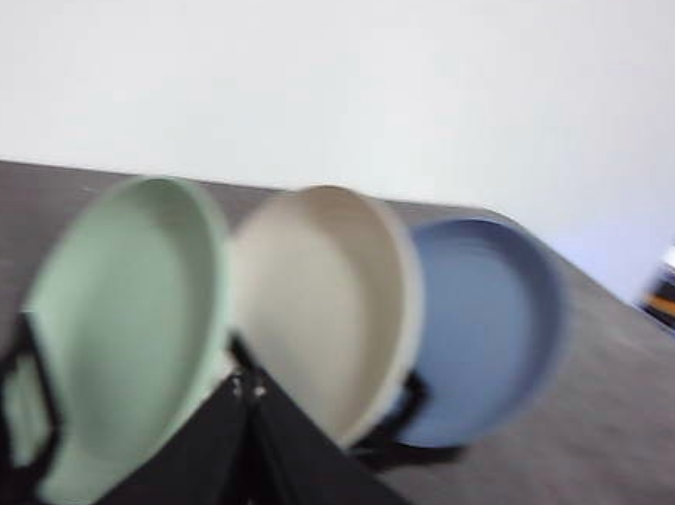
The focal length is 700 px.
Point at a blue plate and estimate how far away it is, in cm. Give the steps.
Position in the image: (495, 295)
Edge pixels: (477, 437), (494, 221)
Size in pixels = √((494 − 477)² + (437 − 221)²) = 217 px
Physical size ≈ 17.9 cm
Distance = focal length × physical size ÷ size in pixels = 700 × 17.9 ÷ 217 = 57.7 cm
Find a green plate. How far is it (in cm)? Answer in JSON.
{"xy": [124, 303], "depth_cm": 45.4}
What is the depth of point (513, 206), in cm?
123.4
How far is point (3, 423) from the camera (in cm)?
43.1
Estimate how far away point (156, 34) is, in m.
0.784
